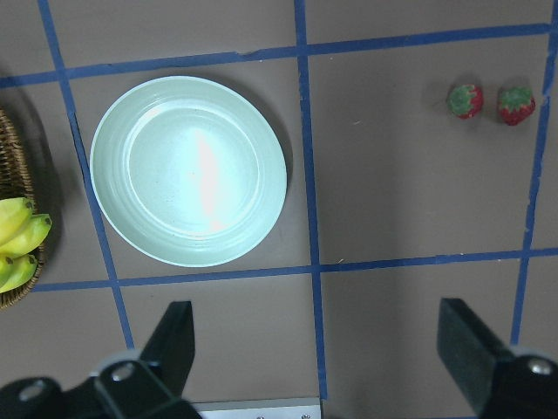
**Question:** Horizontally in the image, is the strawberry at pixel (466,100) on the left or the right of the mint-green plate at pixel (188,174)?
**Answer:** Right

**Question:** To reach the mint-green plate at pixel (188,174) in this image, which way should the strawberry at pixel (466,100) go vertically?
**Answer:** Down

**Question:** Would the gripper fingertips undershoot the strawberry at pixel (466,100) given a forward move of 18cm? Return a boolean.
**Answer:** True

